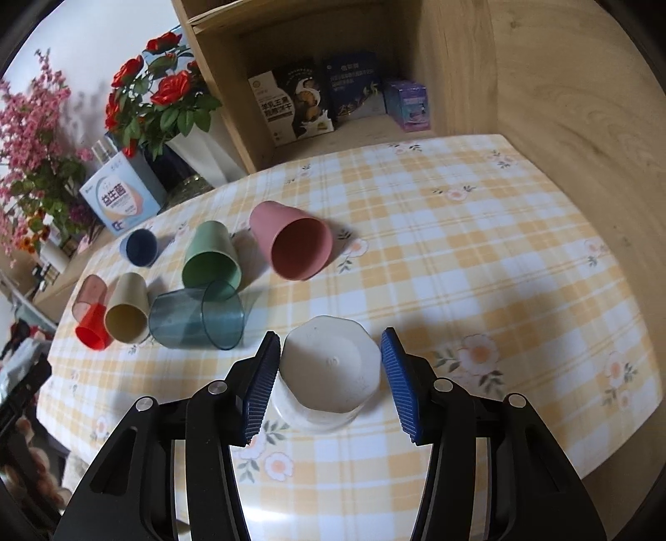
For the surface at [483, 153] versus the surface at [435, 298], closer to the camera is the surface at [435, 298].
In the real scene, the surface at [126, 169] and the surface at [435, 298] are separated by 80.1 cm, point to point.
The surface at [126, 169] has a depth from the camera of 51.2 cm.
